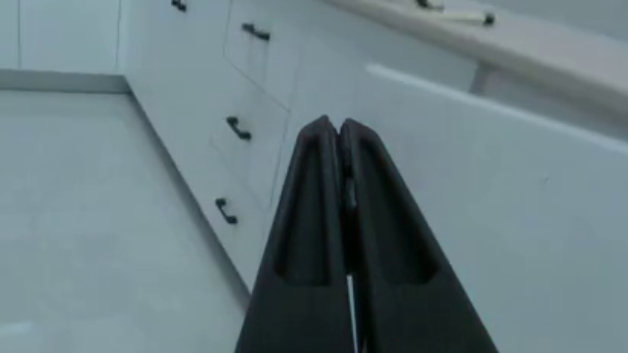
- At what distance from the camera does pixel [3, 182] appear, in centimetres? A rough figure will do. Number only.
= 104
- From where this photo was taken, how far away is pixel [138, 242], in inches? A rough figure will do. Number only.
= 38
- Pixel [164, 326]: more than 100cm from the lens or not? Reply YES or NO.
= NO
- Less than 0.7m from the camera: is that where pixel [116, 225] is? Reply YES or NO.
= NO
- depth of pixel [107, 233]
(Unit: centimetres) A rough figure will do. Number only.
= 97
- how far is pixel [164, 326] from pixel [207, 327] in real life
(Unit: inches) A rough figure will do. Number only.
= 3
